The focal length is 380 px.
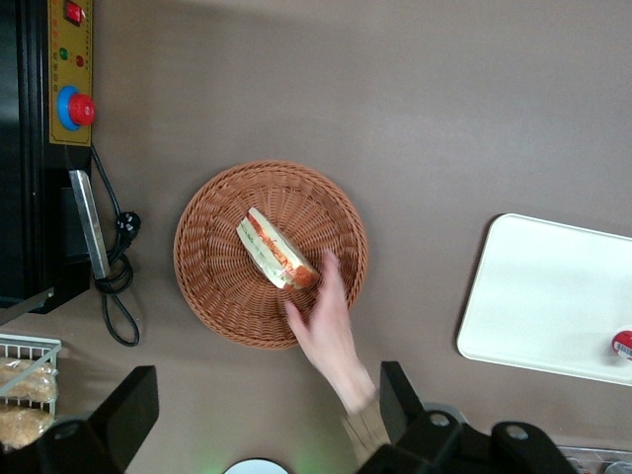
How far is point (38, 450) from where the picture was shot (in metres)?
0.095

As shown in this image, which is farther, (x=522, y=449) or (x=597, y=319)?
(x=597, y=319)

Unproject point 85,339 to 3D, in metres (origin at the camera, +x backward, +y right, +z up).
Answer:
(-0.652, -0.400, -0.167)

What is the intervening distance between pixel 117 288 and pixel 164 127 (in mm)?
276

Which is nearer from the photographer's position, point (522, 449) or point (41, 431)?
point (522, 449)

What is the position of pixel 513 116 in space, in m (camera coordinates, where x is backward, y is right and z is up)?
(-0.608, 0.310, 0.201)

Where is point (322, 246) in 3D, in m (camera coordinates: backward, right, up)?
(-0.625, 0.006, -0.007)

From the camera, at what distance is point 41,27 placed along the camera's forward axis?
0.444 meters

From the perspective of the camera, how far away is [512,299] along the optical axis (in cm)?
66.6

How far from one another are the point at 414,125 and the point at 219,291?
412 mm

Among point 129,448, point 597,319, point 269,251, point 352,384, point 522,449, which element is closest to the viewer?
point 522,449

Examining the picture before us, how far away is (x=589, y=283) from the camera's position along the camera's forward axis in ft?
2.187

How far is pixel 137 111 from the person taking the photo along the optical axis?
0.585 metres

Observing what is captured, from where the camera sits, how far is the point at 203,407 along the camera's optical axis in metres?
0.687

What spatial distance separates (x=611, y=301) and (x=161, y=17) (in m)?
0.878

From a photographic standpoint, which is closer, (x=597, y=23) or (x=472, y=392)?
(x=597, y=23)

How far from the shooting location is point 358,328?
2.192 feet

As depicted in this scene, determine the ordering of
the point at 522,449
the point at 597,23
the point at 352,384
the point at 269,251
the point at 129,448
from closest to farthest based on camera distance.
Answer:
1. the point at 522,449
2. the point at 129,448
3. the point at 352,384
4. the point at 269,251
5. the point at 597,23

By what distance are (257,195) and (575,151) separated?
1.714 feet

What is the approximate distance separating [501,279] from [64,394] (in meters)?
0.789

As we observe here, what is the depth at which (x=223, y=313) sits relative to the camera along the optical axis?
2.024 ft

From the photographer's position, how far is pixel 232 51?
57.4 cm

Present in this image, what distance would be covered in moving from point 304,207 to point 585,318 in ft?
1.765
